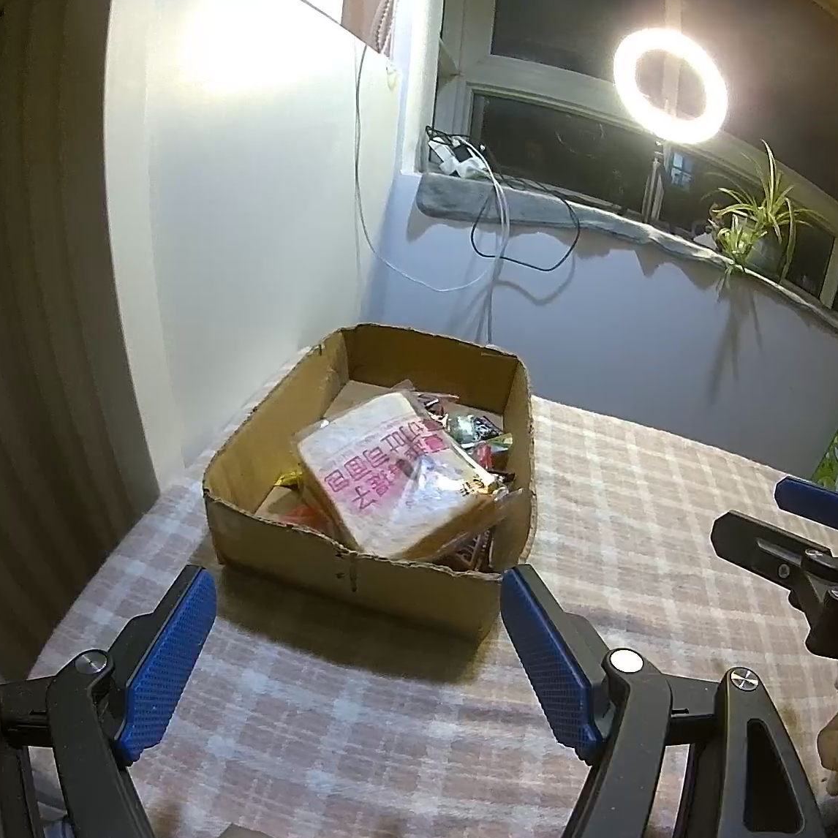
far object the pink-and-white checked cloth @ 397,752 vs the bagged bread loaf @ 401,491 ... The bagged bread loaf.
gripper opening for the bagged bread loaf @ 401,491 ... 80 mm.
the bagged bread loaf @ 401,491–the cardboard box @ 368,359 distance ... 216 mm.
